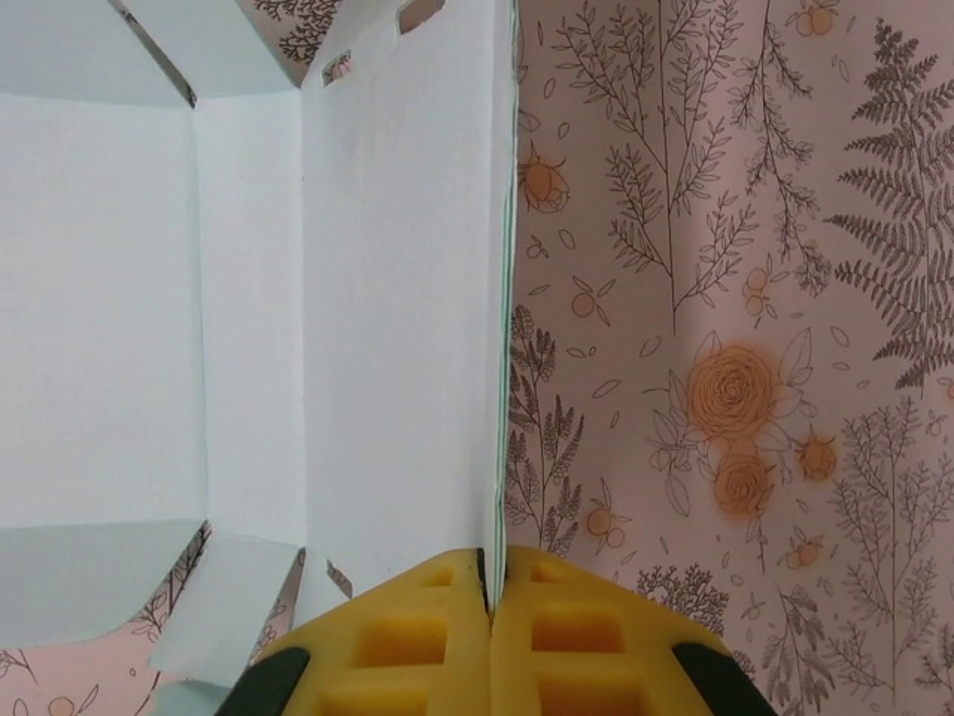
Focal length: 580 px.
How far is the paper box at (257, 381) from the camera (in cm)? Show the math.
Actual span ~ 18.1 cm
Opposite edges: (257, 36), (257, 636)
Span in the image = 636 - 36 = 600 px
Depth = focal length * actual span / span in the image = 580 * 18.1 / 600 = 17.5 cm
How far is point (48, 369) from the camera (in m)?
0.188
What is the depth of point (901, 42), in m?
0.240
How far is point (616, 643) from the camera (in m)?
0.069
